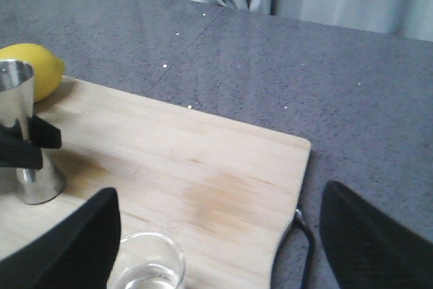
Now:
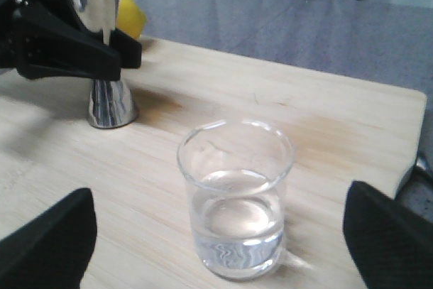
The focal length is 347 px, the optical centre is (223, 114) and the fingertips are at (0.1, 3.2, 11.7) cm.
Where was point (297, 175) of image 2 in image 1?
[203, 241]
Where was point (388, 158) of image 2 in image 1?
[274, 216]
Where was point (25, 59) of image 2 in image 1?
out of view
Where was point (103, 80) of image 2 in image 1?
[28, 168]
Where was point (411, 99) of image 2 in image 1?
[298, 148]
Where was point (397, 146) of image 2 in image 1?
[282, 202]
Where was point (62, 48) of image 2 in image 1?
out of view
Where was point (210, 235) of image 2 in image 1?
out of view
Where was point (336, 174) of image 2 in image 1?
[233, 236]
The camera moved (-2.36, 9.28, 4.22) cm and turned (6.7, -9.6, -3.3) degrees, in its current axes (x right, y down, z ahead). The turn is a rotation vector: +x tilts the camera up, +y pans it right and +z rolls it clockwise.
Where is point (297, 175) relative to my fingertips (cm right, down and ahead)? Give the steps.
Same point in image 1: (203, 241)
Lens distortion: small
Corrected for the turn = (203, 241) rotated by (-6.7, 9.6, 3.3) degrees = (253, 290)
Disparity in y = 290 - 175 = 115 px
Pixels from centre = 290 - 114 = 176 px
Depth = (focal length * move down - pixels from centre * move ahead) / disparity = (347 * 9.28 - 176 * 4.22) / 115 = (3220.16 - 742.72) / 115 = 2477.44 / 115 = 21.5 cm
Right of the camera = (x - centre x) * depth / focal length = (297 - 223) * 21.5 / 347 = 4.6 cm
Down from the camera = (y - centre y) * depth / focal length = (175 - 114) * 21.5 / 347 = 3.8 cm
Offset = (right, down, depth) - fingertips = (4.6, 3.8, 21.5) - (0.1, 3.2, 11.7) = (4.5, 0.6, 9.8) cm
Between the fingers? no
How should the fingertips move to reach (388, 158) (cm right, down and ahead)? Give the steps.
Same point in image 1: (274, 216)
Lens distortion: small
Corrected for the turn = (274, 216) rotated by (-6.7, 9.6, 3.3) degrees = (331, 272)
Disparity in y = 272 - 158 = 114 px
Pixels from centre = 272 - 114 = 158 px
Depth = (focal length * move down - pixels from centre * move ahead) / disparity = (347 * 9.28 - 158 * 4.22) / 114 = (3220.16 - 666.76) / 114 = 2553.4 / 114 = 22.4 cm
Right of the camera = (x - centre x) * depth / focal length = (388 - 223) * 22.4 / 347 = 10.7 cm
Down from the camera = (y - centre y) * depth / focal length = (158 - 114) * 22.4 / 347 = 2.8 cm
Offset = (right, down, depth) - fingertips = (10.7, 2.8, 22.4) - (0.1, 3.2, 11.7) = (10.6, -0.4, 10.7) cm
Between the fingers? no
